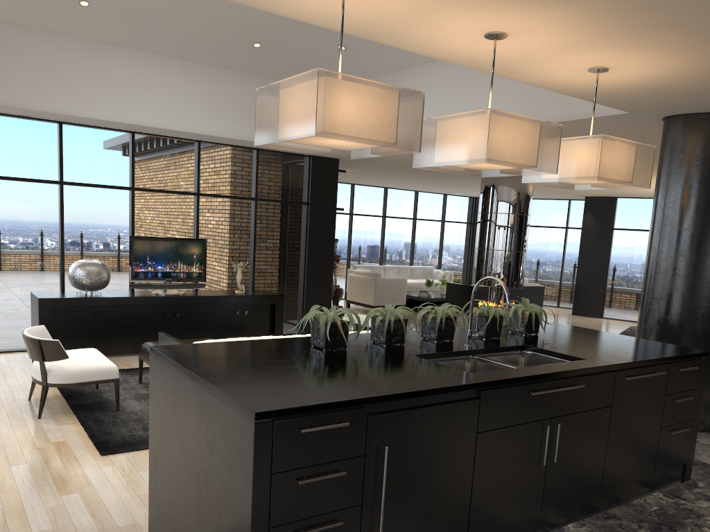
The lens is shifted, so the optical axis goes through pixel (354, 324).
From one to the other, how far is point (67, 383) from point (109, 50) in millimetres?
3982

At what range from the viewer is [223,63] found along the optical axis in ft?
24.4

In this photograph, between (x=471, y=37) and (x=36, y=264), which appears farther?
(x=36, y=264)

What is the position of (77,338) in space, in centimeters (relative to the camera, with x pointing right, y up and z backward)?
(-320, -16, -706)

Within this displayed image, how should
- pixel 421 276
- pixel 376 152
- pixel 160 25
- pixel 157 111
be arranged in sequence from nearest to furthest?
pixel 376 152
pixel 160 25
pixel 157 111
pixel 421 276

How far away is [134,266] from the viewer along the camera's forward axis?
24.6ft

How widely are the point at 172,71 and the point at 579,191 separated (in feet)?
28.8

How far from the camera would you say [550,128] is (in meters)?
3.15

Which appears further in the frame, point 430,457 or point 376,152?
point 376,152

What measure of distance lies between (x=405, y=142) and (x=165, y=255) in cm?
569

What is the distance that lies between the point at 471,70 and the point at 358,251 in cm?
866

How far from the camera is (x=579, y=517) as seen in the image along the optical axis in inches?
130

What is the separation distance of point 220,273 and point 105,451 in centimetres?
460

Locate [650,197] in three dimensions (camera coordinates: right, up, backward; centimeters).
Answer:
(638, 274, -1323)

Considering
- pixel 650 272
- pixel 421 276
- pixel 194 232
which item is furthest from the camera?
pixel 421 276

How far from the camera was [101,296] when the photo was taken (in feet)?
23.5

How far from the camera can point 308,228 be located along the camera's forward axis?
9257 millimetres

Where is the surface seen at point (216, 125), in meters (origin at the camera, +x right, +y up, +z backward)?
(-1.73, 2.49, -7.64)

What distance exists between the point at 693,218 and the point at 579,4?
2.75 meters

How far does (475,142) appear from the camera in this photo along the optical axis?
298 centimetres

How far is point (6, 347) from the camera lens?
7288mm

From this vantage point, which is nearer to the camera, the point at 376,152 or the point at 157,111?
the point at 376,152

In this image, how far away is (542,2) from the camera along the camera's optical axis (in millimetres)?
2719
